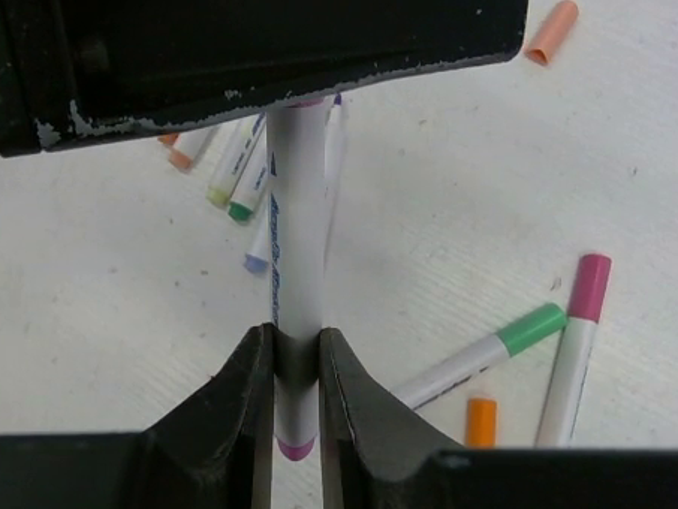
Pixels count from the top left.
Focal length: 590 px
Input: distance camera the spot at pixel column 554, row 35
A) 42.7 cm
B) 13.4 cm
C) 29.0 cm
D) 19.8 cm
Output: C)
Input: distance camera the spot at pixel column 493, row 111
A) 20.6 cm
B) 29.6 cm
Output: B)
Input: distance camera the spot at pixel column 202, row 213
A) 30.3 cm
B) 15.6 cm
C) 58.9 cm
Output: A)
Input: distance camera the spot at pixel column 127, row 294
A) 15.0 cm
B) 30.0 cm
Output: B)
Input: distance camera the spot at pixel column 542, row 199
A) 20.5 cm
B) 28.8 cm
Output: B)
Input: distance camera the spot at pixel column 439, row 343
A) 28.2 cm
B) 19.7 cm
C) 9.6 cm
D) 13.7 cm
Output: A)
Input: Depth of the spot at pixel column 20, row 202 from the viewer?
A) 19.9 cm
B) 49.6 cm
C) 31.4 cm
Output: C)
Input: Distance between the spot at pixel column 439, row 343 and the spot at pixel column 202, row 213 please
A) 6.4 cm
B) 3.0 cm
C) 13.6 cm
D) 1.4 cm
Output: C)
